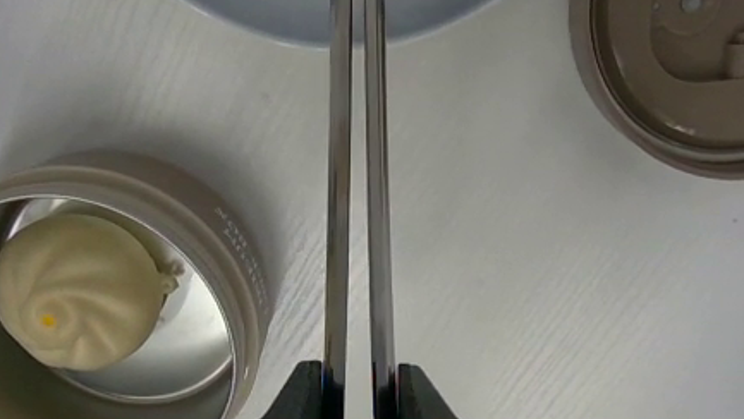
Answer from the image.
Since the lid won't move, the beige ball must go to the right in the image to meet it.
Vertical direction of the lid from the beige ball in the frame: up
